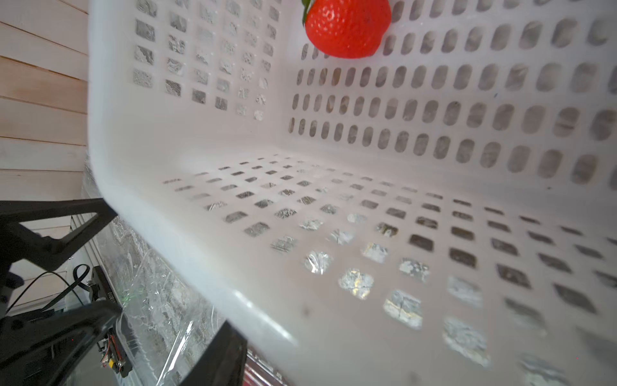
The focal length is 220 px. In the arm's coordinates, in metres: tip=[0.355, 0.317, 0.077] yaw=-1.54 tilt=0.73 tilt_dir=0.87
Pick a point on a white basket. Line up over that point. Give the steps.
White basket: at (513, 170)
Spot straight below the gripper: (348, 270)
Offset right in the image ≈ 0.080 m
Offset up in the image ≈ 0.060 m
Image right, in the arm's axes = (cos(yaw), sin(yaw)) = (cos(-1.54), sin(-1.54)) = (0.031, -1.000)
Image up, in the arm's axes = (-sin(yaw), cos(yaw)) = (1.000, 0.031)
Move = offset right × image right + offset up × image up = 0.080 × (0.031, -1.000) + 0.060 × (1.000, 0.031) = (0.062, -0.078) m
Target = tip + move = (0.355, 0.317) + (0.062, -0.078) = (0.417, 0.239) m
Distance to move = √(0.062² + (-0.078)²) = 0.100 m
Lined up to begin with (within 0.02 m)? 0.100 ≥ 0.02, so no
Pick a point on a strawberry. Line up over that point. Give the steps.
Strawberry: at (345, 26)
Spot straight below the gripper: (348, 270)
Offset right in the image ≈ 0.011 m
Offset up in the image ≈ 0.129 m
Image right, in the arm's axes = (cos(yaw), sin(yaw)) = (cos(-1.54), sin(-1.54)) = (0.031, -1.000)
Image up, in the arm's axes = (-sin(yaw), cos(yaw)) = (1.000, 0.031)
Move = offset right × image right + offset up × image up = 0.011 × (0.031, -1.000) + 0.129 × (1.000, 0.031) = (0.129, -0.007) m
Target = tip + move = (0.355, 0.317) + (0.129, -0.007) = (0.484, 0.310) m
Distance to move = √(0.129² + (-0.007)²) = 0.129 m
Lined up to begin with (within 0.02 m)? 0.129 ≥ 0.02, so no
